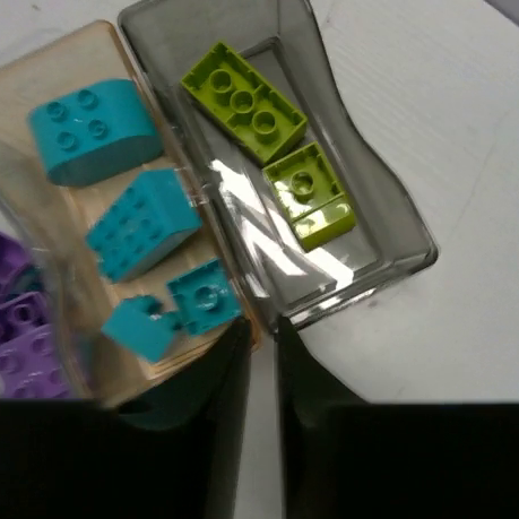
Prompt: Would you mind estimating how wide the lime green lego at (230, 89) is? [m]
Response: My estimate is 0.034 m.

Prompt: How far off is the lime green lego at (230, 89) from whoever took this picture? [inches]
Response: Looks like 9.1 in.

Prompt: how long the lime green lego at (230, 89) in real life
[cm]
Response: I make the lime green lego at (230, 89) about 6.5 cm.

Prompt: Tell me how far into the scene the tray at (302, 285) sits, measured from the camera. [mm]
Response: Around 250 mm.

